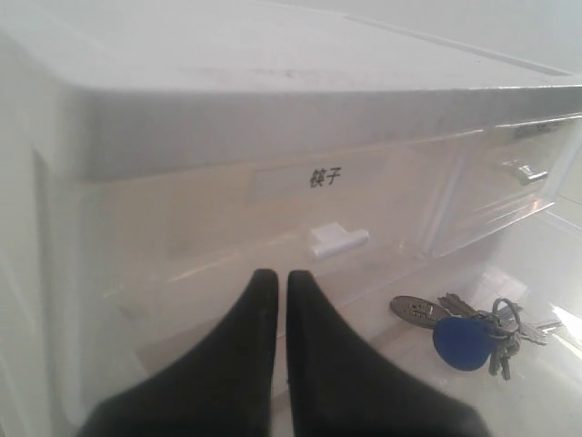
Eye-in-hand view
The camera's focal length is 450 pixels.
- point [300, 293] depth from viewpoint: 10 centimeters
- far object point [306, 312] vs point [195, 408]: point [306, 312]
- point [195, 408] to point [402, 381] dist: 3 centimeters
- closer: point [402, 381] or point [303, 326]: point [402, 381]
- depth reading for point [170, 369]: 7 centimeters
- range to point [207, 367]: 7 centimeters
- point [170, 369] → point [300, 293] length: 4 centimeters
